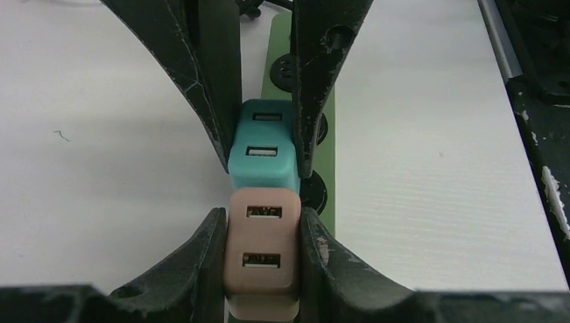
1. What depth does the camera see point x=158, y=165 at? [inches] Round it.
~9 in
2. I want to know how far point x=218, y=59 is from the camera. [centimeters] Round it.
~13 cm
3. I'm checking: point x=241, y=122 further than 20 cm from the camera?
Nope
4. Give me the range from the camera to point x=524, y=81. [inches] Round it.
~11 in
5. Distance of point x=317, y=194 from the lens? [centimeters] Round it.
~19 cm
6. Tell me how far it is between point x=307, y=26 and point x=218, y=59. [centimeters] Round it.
~4 cm
